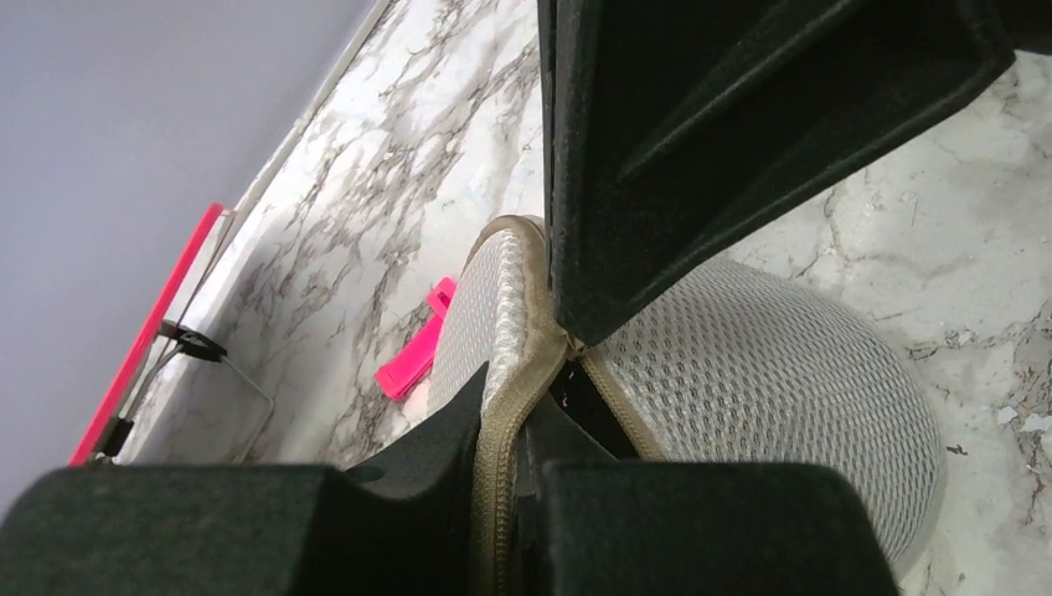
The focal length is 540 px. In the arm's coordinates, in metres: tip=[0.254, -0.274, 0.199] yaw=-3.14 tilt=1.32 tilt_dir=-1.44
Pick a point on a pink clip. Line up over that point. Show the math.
Pink clip: pixel (400, 373)
Where the gripper would land: (665, 456)
Error right in the image ≈ -0.183 m
Error up in the image ≈ 0.070 m
Image right, in the arm's axes = (cos(yaw), sin(yaw)) = (cos(-3.14), sin(-3.14)) = (-1.000, -0.002)
Image up, in the arm's axes = (-sin(yaw), cos(yaw)) = (0.002, -1.000)
Move = error right · image right + error up · image up = -0.183 · (-1.000, -0.002) + 0.070 · (0.002, -1.000) = (0.183, -0.070) m
Target = tip + move = (0.254, -0.274) + (0.183, -0.070) = (0.437, -0.344) m
Length of the move = √(0.183² + (-0.070)²) = 0.196 m
Lined up already (within 0.02 m)? 0.196 ≥ 0.02, so no
